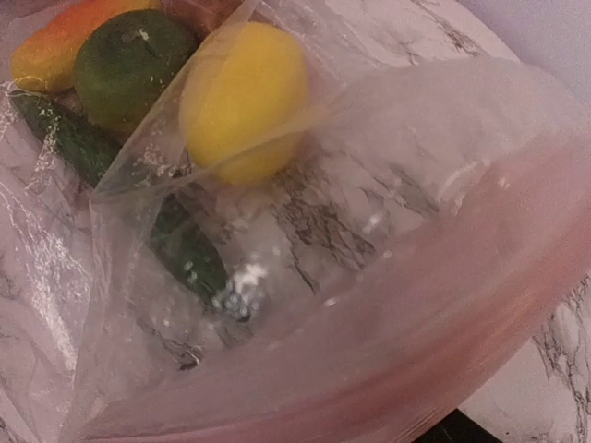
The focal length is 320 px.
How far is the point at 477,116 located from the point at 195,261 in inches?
8.67

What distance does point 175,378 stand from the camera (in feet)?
0.422

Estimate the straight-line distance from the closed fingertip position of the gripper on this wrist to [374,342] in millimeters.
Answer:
59

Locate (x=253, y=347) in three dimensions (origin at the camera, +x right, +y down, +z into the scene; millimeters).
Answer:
(-16, 60, 140)

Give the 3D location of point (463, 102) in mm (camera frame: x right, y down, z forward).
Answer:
(134, -89, 207)

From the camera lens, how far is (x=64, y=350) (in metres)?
0.128

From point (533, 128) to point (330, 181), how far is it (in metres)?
0.198

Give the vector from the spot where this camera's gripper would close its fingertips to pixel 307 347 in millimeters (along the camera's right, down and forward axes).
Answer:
(8, 7, 45)

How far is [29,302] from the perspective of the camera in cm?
13.3

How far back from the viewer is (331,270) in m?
0.157

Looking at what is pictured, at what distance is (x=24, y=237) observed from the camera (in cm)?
14.4

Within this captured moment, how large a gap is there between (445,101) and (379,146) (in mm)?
78

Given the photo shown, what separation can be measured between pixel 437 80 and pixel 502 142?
2.73 inches

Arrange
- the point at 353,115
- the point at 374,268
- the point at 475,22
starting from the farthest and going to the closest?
the point at 475,22
the point at 353,115
the point at 374,268

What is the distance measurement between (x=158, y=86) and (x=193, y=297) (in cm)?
10.4

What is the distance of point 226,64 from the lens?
4.99 inches

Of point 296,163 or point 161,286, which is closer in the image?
point 161,286

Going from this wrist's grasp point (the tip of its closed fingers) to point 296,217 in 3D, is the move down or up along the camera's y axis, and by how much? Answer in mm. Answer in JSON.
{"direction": "up", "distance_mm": 53}

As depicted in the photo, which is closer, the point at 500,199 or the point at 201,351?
the point at 201,351

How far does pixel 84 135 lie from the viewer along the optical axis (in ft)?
0.485

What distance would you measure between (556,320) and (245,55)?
0.251m

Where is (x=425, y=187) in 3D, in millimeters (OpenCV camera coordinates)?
(82, -19, 178)

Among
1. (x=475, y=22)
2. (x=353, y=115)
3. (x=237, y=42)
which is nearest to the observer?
(x=237, y=42)

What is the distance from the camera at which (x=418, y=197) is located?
17.6 centimetres

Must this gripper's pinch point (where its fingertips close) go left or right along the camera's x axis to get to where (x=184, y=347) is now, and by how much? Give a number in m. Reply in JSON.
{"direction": "left", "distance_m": 0.050}

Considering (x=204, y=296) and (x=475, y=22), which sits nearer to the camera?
(x=204, y=296)

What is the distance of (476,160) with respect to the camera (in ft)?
0.624
